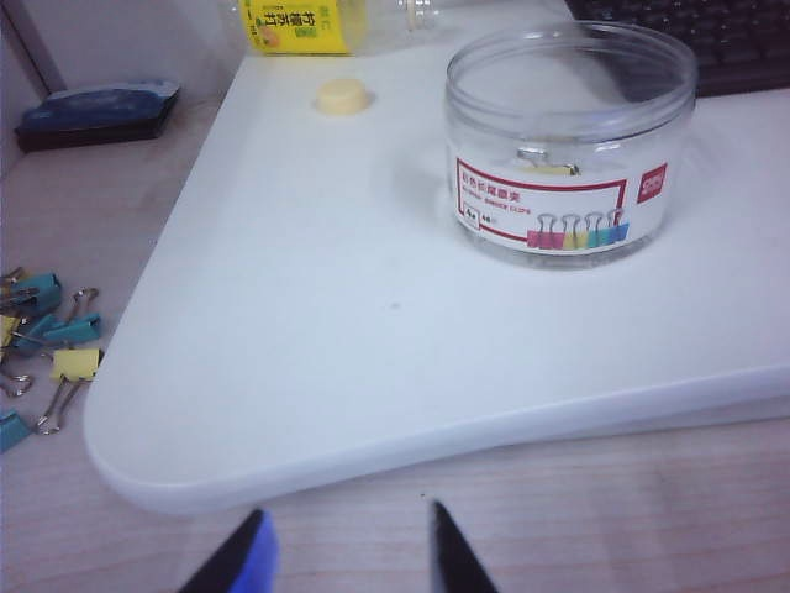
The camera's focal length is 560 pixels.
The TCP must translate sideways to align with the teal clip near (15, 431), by 17.7 centimeters left.
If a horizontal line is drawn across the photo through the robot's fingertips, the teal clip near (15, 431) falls above it.
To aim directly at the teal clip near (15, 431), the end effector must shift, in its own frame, down.
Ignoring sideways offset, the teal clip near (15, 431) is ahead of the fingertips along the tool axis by 13.6 centimeters.
